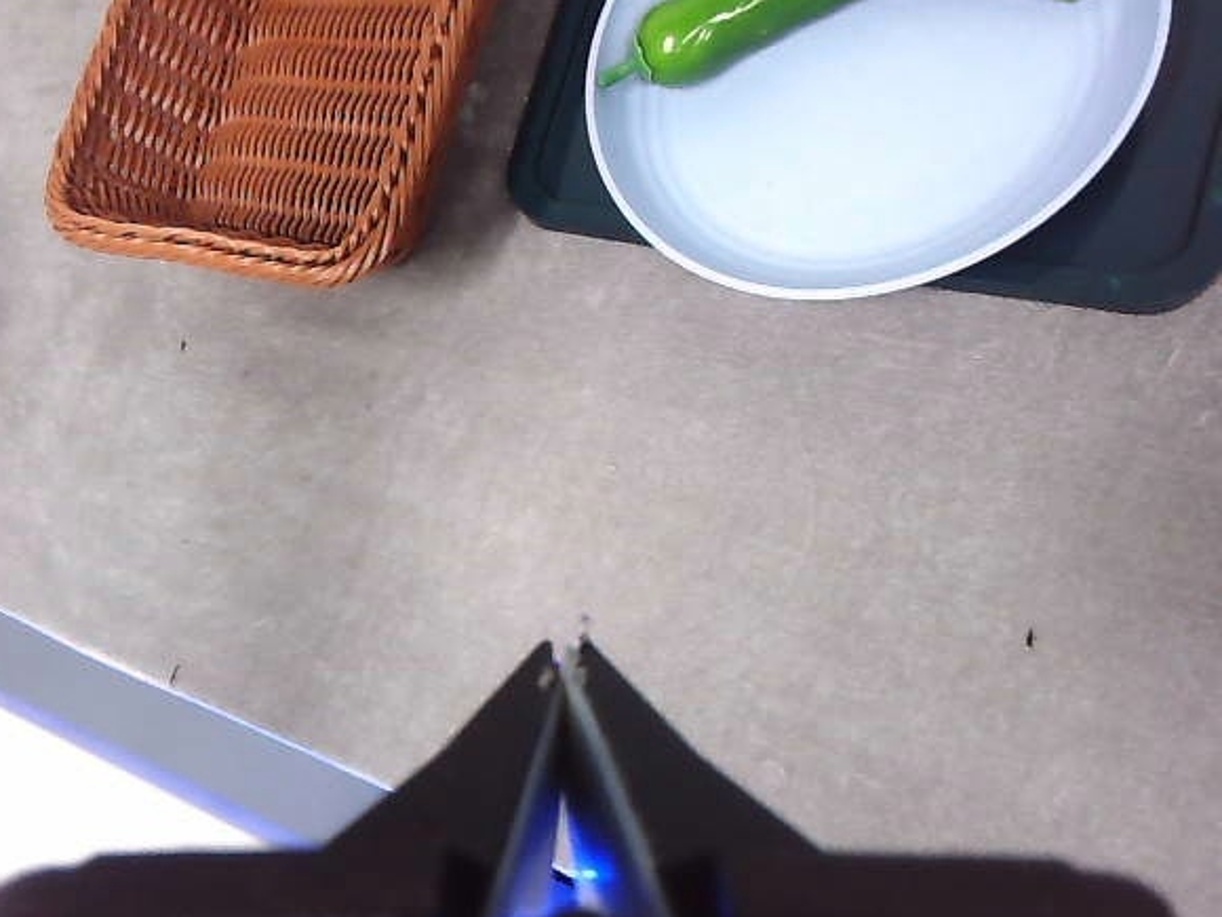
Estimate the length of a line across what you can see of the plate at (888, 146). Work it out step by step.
Actual size ~ 18.0 cm
Edge pixels: (590, 139), (1121, 139)
Apparent size = 1121 - 590 = 531 px
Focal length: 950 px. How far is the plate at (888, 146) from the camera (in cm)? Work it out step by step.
Depth = focal length * actual size / apparent size = 950 * 18.0 / 531 = 32.2 cm
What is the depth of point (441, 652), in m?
0.381
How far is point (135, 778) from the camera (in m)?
0.432
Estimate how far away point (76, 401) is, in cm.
48.5
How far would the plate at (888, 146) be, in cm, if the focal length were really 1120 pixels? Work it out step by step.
Depth = focal length * actual size / apparent size = 1120 * 18.0 / 531 = 38.0 cm
